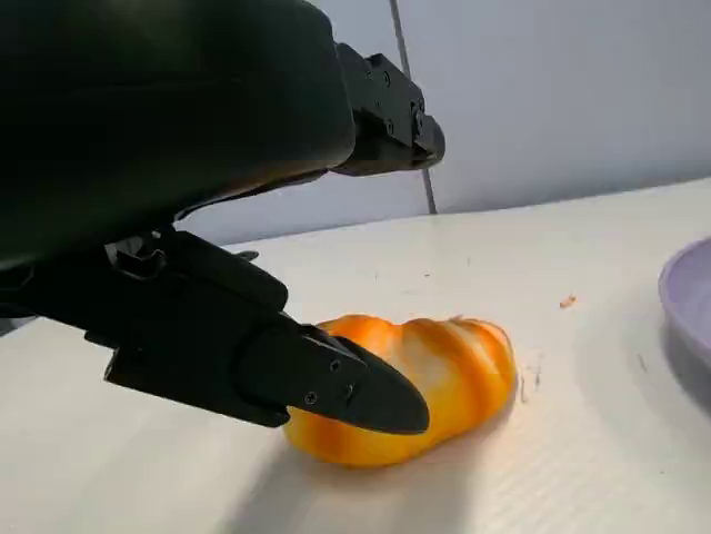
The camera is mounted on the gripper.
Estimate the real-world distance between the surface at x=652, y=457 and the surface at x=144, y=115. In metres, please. 0.191m
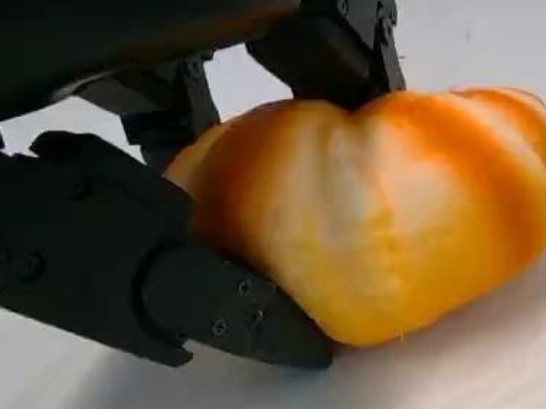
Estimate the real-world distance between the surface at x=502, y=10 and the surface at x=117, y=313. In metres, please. 0.321m
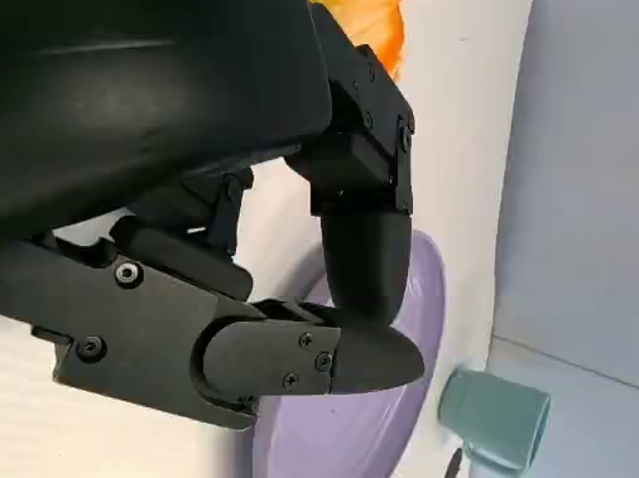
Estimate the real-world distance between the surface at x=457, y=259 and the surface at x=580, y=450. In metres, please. 0.342m
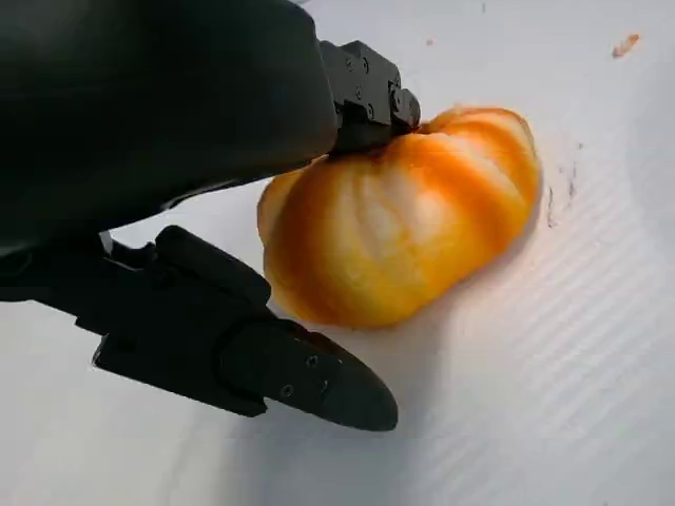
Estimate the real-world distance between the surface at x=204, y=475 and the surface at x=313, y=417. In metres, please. 0.049m
